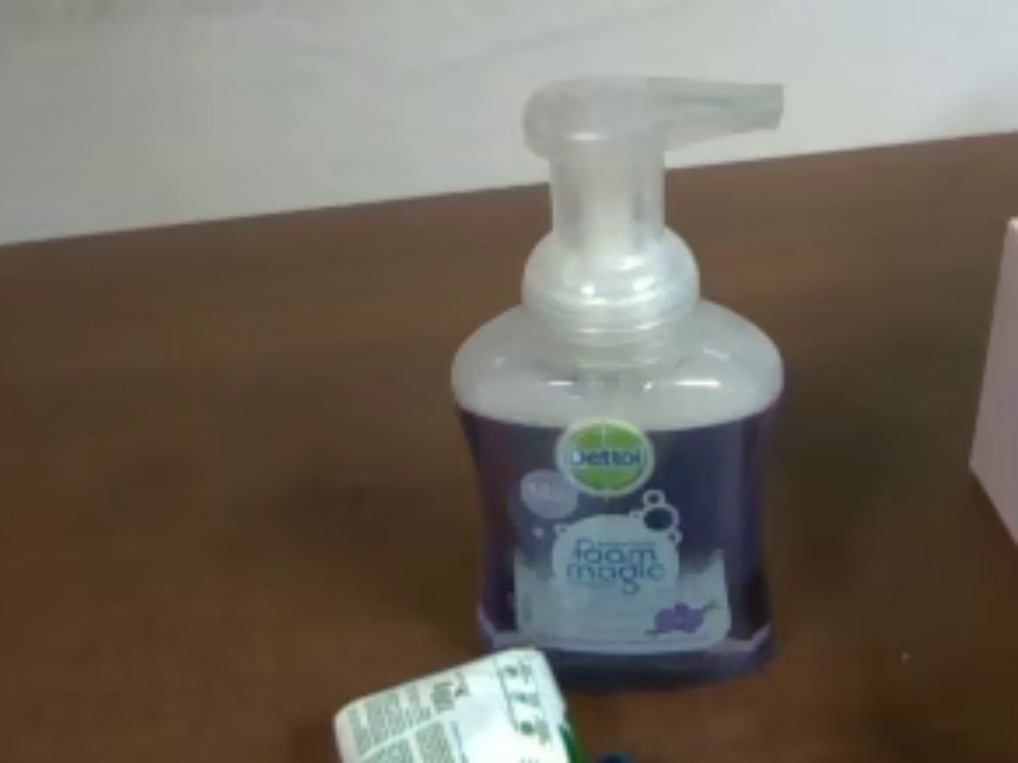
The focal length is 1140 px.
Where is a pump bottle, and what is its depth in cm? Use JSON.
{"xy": [620, 372], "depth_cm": 26.4}
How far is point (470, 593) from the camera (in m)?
0.353
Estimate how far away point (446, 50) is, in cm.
59.4
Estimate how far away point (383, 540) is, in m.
0.379
